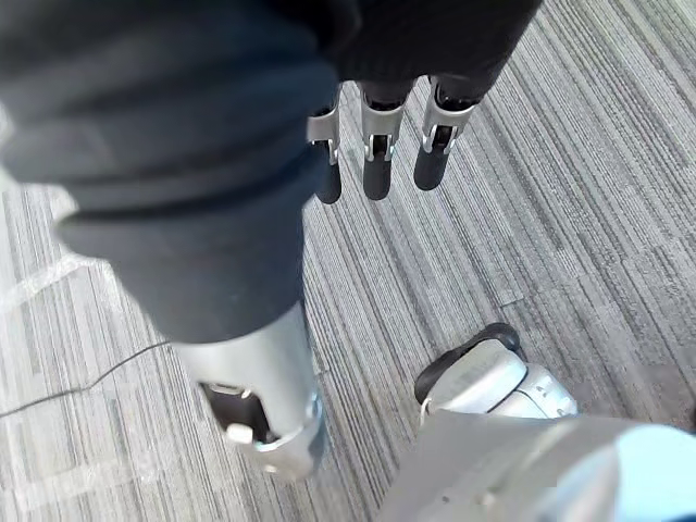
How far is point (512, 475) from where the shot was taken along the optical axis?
157mm

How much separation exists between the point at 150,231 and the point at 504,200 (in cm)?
58.6

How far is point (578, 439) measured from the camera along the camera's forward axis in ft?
0.497

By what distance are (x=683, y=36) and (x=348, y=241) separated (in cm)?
62.3

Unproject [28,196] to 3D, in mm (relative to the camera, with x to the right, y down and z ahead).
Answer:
(-848, -212, 898)

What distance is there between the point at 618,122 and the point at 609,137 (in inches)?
1.07

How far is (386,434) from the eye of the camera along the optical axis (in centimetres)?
56.1

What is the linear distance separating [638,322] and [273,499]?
668mm

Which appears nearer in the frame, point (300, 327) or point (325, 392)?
point (300, 327)

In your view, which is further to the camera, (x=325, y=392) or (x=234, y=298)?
(x=325, y=392)

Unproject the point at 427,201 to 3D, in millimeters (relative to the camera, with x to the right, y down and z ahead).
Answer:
(159, -127, 582)

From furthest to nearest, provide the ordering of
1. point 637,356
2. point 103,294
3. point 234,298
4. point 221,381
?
point 103,294 → point 637,356 → point 221,381 → point 234,298

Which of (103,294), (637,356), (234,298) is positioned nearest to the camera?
(234,298)

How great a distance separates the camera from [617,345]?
0.482m

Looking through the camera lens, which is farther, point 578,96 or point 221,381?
point 578,96

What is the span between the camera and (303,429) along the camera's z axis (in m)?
0.132

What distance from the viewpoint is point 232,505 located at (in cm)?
62.8

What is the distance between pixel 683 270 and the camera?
46.7cm

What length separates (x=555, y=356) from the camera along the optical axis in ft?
1.654

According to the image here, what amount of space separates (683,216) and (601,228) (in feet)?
0.350

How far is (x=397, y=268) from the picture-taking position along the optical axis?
0.585 metres

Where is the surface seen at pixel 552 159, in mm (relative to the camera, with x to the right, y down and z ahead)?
(348, -184, 532)
